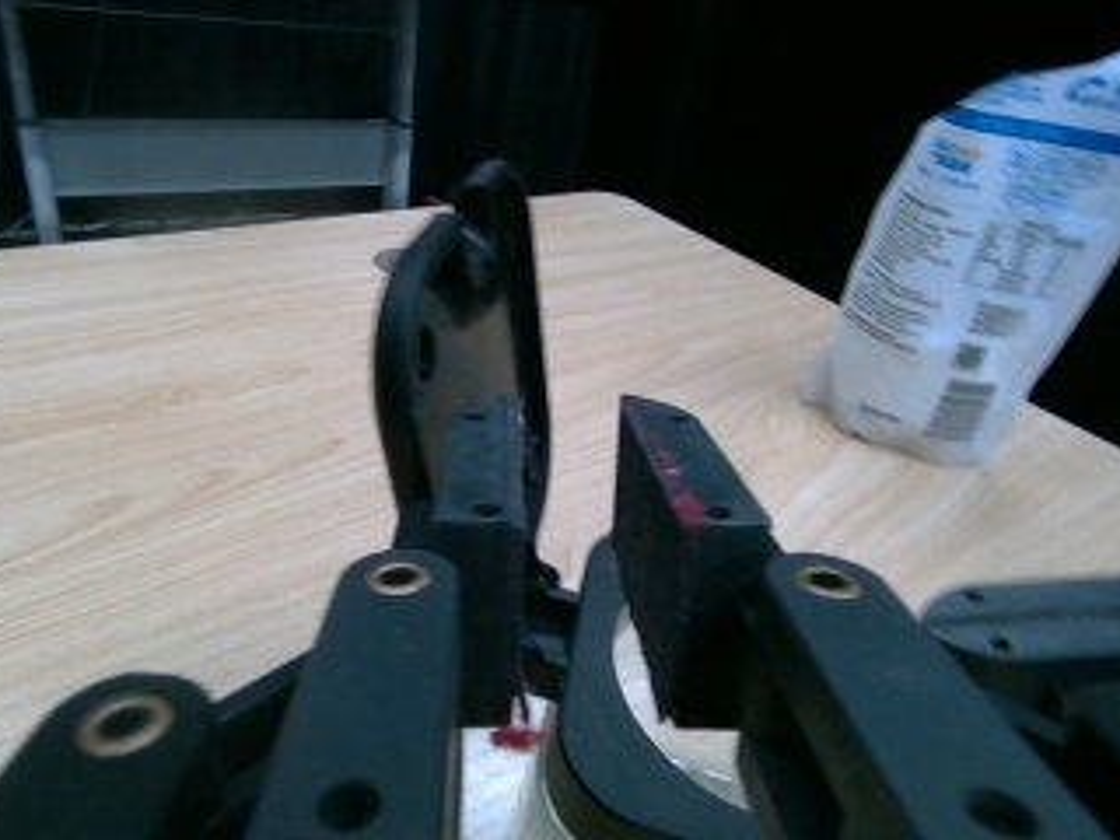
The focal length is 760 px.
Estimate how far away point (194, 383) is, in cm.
34.2
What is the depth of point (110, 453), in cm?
29.5
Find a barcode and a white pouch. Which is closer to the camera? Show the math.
Barcode: at (964, 404), depth ≈ 35.0 cm
White pouch: at (1020, 190), depth ≈ 30.4 cm
Compare the depths: 30.4 < 35.0
Answer: white pouch
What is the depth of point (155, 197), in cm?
153.9
